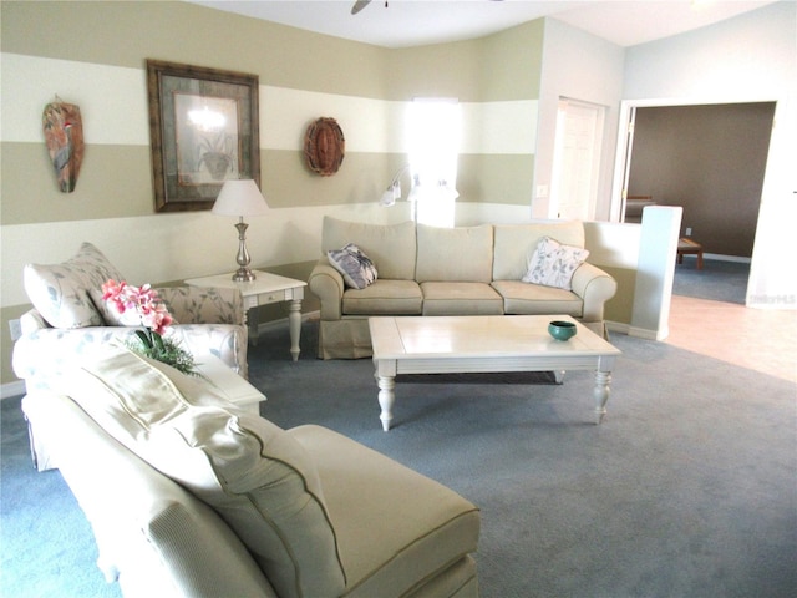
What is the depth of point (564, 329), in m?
3.133
